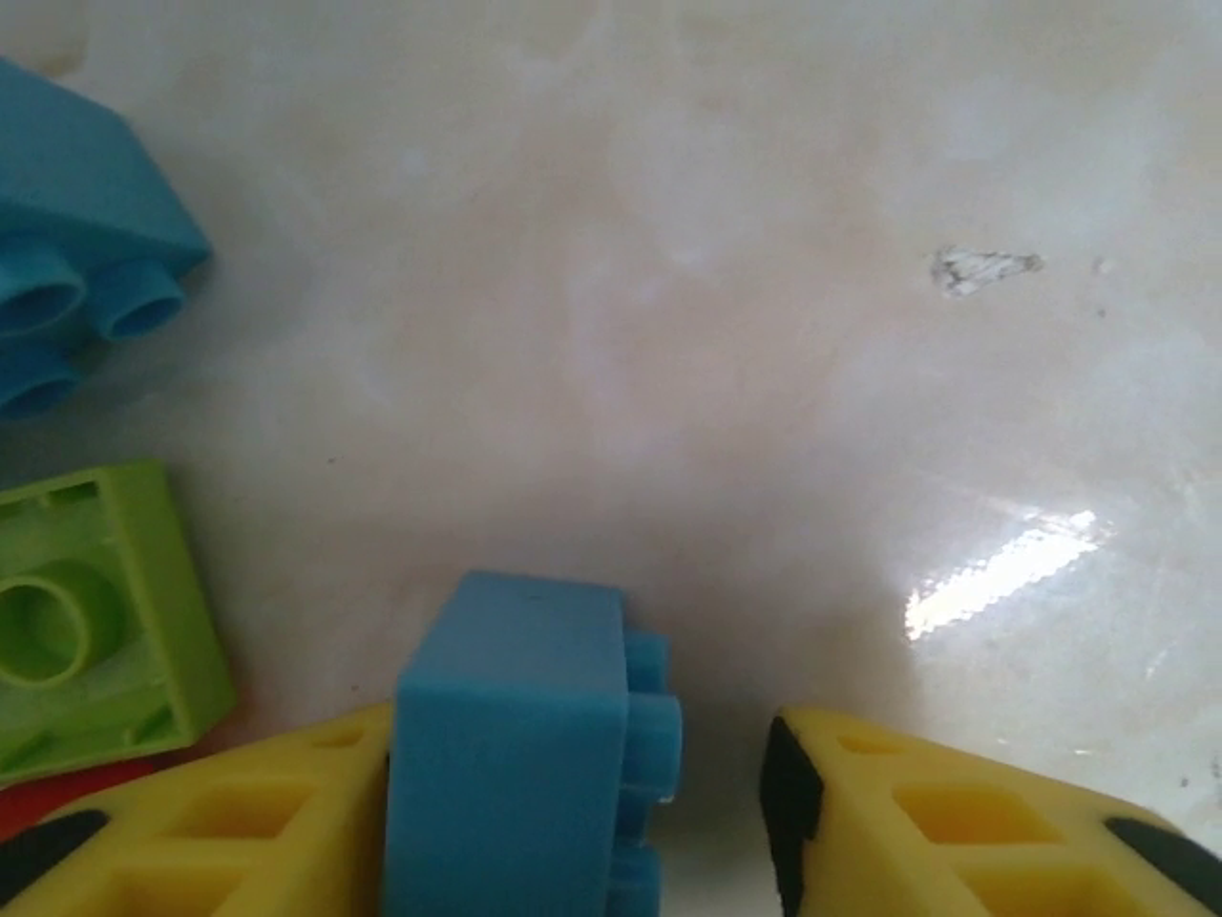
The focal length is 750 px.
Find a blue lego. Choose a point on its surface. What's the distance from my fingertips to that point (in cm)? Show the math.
Where the fingertips would meet: pixel (604, 739), depth ~ 9.4 cm
Blue lego: pixel (512, 755), depth ~ 6.2 cm
Ahead = object depth - fingertip depth = 6.2 - 9.4 = -3.2 cm
Right of the fingertips ~ -0.8 cm
Down from the fingertips ~ -1.0 cm
Total distance = sqrt(ahead**2 + right**2 + down**2) = sqrt((-3.2)**2 + (-0.8)**2 + (-1.0)**2) = 3.4 cm
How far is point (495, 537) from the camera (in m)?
0.091
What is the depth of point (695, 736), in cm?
9.3
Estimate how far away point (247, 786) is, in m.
0.070
